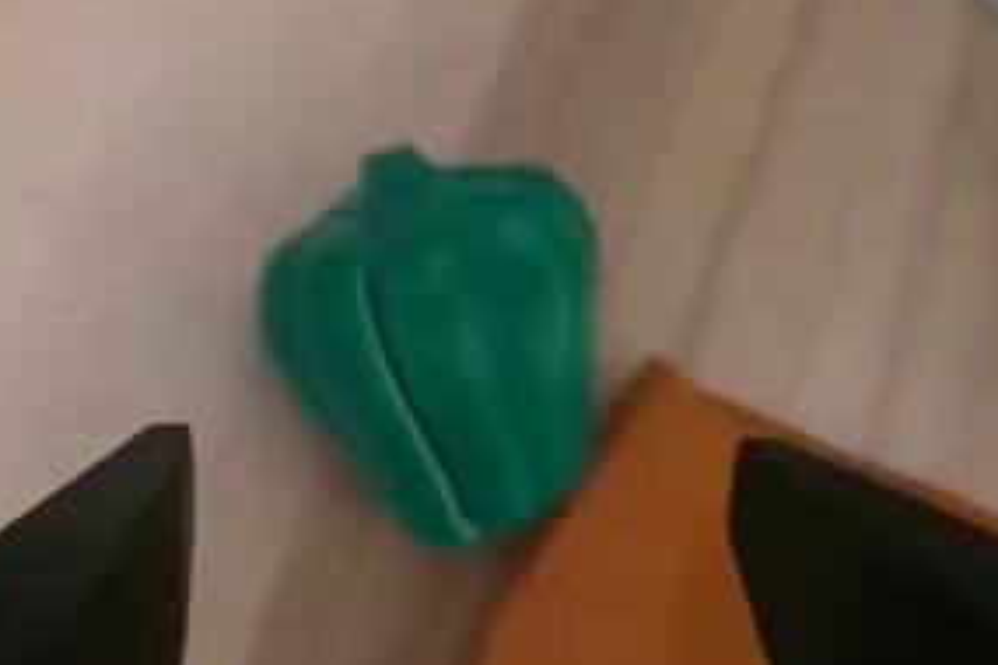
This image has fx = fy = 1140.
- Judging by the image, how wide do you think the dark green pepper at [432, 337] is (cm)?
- 4.8 centimetres.
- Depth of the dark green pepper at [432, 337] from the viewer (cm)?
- 15.4 centimetres.
